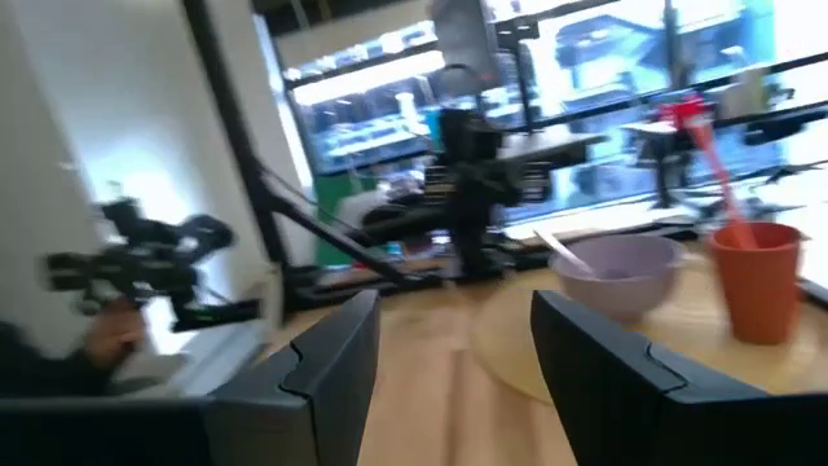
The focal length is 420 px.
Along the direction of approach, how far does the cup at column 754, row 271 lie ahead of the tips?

The cup at column 754, row 271 is 10.2 inches ahead.

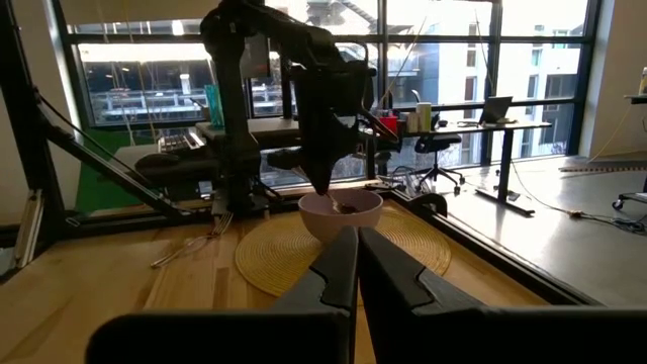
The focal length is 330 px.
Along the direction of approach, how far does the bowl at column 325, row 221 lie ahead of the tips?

The bowl at column 325, row 221 is 14.7 inches ahead.

